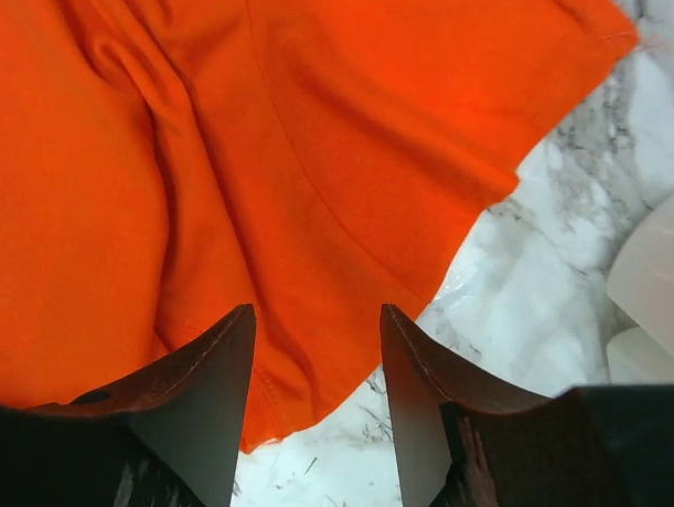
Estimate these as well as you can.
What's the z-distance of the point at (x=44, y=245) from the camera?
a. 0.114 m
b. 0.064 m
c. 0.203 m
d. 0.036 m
c. 0.203 m
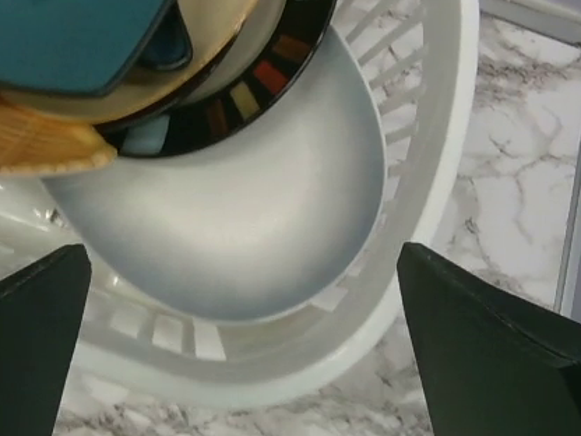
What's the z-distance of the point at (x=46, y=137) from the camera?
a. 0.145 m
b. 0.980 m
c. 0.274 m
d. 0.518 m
c. 0.274 m
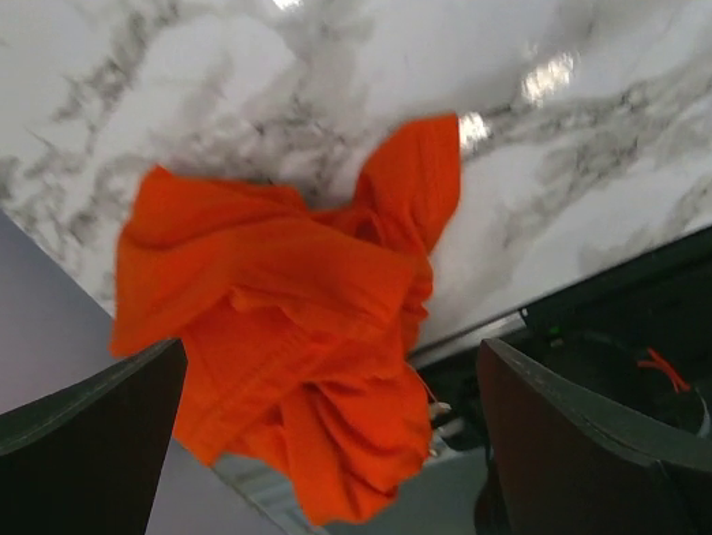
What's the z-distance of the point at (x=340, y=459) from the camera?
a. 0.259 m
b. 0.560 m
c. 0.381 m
a. 0.259 m
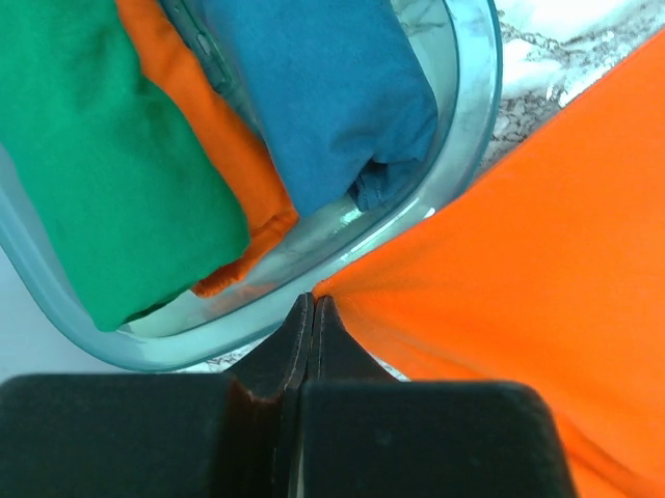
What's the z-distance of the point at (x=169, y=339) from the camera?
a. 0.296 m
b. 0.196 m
b. 0.196 m
